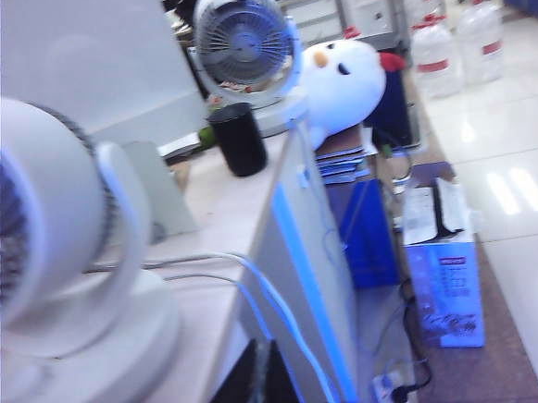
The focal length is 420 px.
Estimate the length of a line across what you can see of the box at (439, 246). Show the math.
Physical span ≈ 54.2 cm
Edges: (429, 163), (452, 347)
Span in the image = √((452 - 429)² + (347 - 163)²) = 185 px
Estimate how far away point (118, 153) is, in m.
0.446
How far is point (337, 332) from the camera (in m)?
1.121
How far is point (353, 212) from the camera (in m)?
1.391
